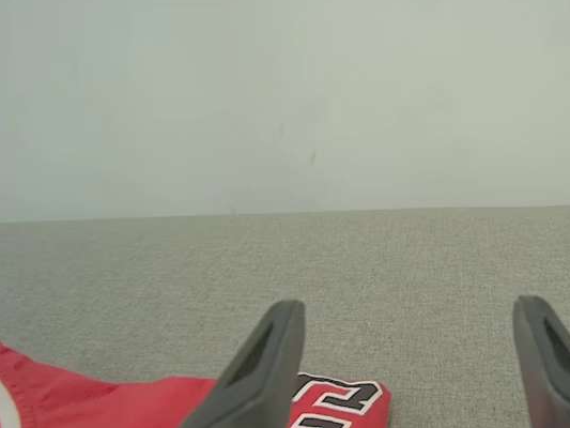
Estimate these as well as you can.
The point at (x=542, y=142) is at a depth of 22.8 inches.
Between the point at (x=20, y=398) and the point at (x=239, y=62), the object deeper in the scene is the point at (x=239, y=62).
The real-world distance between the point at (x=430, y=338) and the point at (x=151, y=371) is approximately 6.2 inches.
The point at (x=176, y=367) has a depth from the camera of 12.1 inches.
